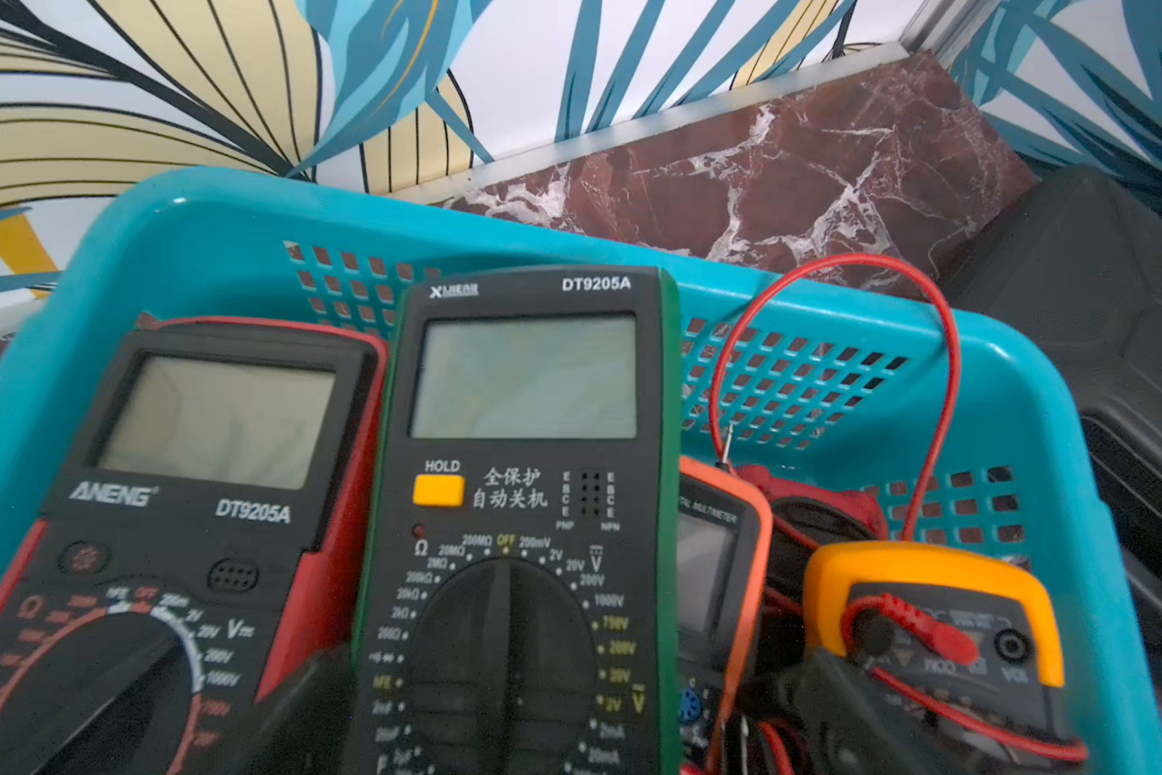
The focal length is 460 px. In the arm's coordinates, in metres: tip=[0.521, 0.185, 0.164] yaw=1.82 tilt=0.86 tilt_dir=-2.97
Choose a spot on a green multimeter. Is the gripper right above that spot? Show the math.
Green multimeter: pixel (514, 634)
Where the gripper would land: (570, 669)
Gap right in the image: about -0.013 m
Gap up in the image: about 0.006 m
Image right, in the arm's axes = (cos(yaw), sin(yaw)) = (cos(1.82), sin(1.82)) = (-0.247, 0.969)
Image up, in the arm's axes = (-sin(yaw), cos(yaw)) = (-0.969, -0.247)
Move = gap right * image right + gap up * image up = -0.013 * (-0.247, 0.969) + 0.006 * (-0.969, -0.247) = (-0.003, -0.014) m
New position = tip + move = (0.521, 0.185) + (-0.003, -0.014) = (0.518, 0.171) m
Length of the move = sqrt((-0.003)^2 + (-0.014)^2) = 0.014 m
Lined up (within 0.02 m)? 0.014 < 0.02, so yes
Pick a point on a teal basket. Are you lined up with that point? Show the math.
Teal basket: pixel (216, 242)
Where the gripper would land: (570, 669)
Gap right in the image: about -0.129 m
Gap up in the image: about 0.128 m
Image right, in the arm's axes = (cos(yaw), sin(yaw)) = (cos(1.82), sin(1.82)) = (-0.247, 0.969)
Image up, in the arm's axes = (-sin(yaw), cos(yaw)) = (-0.969, -0.247)
Move = gap right * image right + gap up * image up = -0.129 * (-0.247, 0.969) + 0.128 * (-0.969, -0.247) = (-0.092, -0.157) m
New position = tip + move = (0.521, 0.185) + (-0.092, -0.157) = (0.429, 0.028) m
Length of the move = sqrt((-0.092)^2 + (-0.157)^2) = 0.182 m
Lined up (within 0.02 m)? 0.182 >= 0.02, so no
